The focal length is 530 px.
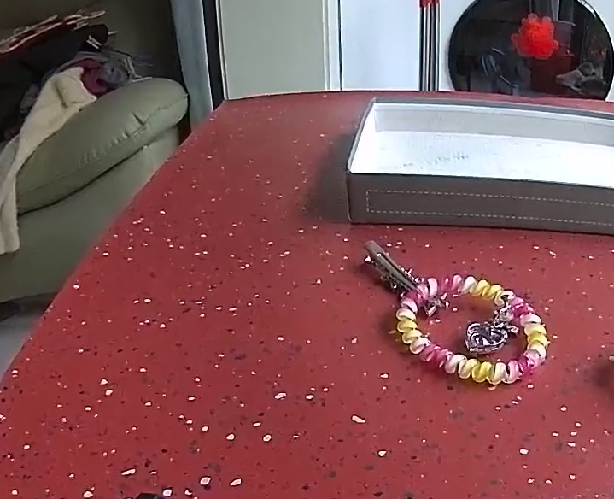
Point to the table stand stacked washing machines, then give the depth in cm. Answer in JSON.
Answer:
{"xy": [533, 10], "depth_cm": 128.6}

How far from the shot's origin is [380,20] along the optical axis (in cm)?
142.9

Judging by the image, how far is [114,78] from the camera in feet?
3.94

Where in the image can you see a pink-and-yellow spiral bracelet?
(471,340)

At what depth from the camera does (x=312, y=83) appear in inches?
49.12

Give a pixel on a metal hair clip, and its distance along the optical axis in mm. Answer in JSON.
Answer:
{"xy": [392, 267], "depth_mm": 278}

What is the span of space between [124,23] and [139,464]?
4.973 feet

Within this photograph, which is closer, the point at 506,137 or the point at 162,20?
the point at 506,137

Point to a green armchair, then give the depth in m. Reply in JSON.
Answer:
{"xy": [50, 165], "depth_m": 1.020}

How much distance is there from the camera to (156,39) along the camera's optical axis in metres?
1.39

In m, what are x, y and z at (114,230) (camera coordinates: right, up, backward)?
(-0.149, 0.019, -0.389)

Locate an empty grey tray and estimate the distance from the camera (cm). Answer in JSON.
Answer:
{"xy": [550, 210], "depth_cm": 30.9}

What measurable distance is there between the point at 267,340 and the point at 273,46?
1108mm

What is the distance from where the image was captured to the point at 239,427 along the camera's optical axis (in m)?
0.20

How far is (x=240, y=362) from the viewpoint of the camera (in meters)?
0.24

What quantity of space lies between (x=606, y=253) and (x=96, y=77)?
1217 millimetres

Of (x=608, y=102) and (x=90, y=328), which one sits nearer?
(x=90, y=328)

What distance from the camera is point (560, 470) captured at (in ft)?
0.54

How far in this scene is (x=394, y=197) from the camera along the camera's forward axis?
327 millimetres

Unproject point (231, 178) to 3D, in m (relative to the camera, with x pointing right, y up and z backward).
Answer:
(-0.065, 0.062, -0.447)

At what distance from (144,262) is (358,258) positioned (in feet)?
0.46
